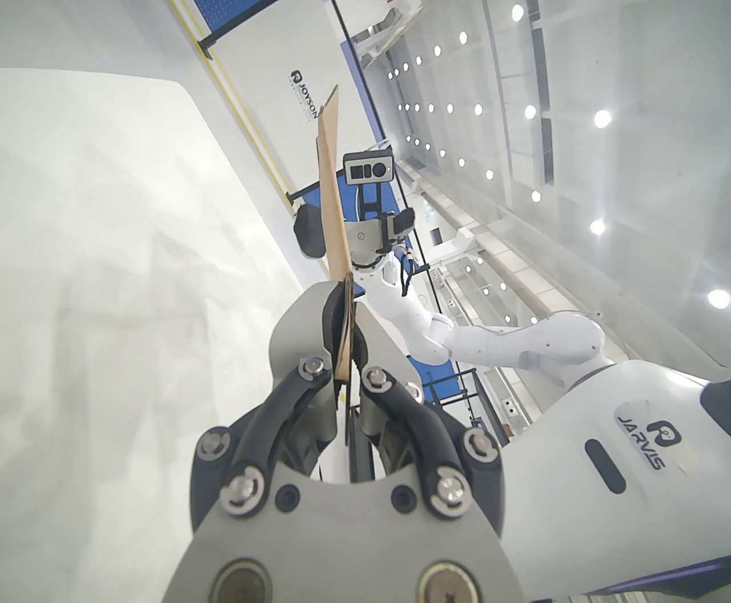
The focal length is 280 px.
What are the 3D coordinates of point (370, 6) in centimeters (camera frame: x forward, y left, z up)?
(339.8, -28.1, 403.7)

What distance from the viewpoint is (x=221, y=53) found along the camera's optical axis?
2.156 metres

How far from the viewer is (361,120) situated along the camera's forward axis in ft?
8.131

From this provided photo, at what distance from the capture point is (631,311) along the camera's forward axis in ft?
11.830

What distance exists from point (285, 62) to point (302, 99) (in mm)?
294

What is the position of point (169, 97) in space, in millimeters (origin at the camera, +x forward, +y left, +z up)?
(394, 276, 320)

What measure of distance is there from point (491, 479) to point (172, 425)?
26.5 centimetres

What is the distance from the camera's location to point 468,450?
6.9 centimetres

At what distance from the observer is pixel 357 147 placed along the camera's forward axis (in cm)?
260.6

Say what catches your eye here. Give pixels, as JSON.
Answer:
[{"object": "carton", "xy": [332, 188]}]

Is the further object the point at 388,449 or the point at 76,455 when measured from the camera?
the point at 76,455

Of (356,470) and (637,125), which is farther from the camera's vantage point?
(637,125)

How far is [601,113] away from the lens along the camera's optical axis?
9.841 feet

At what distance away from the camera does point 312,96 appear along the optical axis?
7.640 ft

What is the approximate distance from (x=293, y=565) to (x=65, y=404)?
212 mm

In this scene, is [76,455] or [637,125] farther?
[637,125]

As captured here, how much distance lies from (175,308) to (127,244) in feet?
0.247

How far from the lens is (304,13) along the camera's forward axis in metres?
2.007
